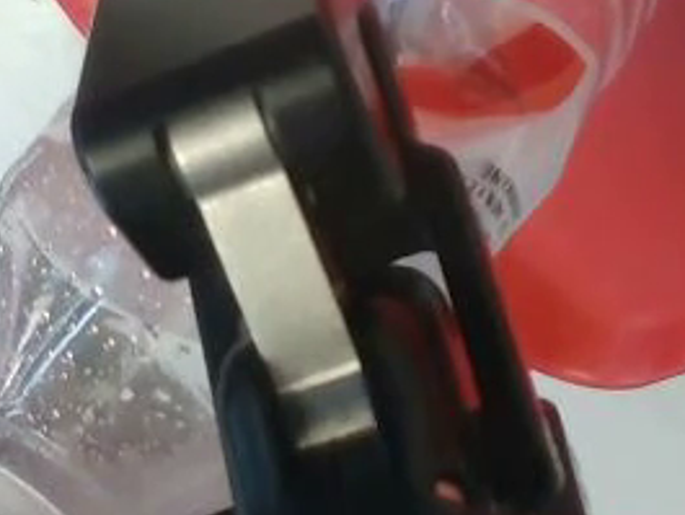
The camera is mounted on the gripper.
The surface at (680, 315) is 0 millimeters above the tabletop.
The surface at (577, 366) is 15 millimeters above the tabletop.
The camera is 266 millimeters above the tabletop.
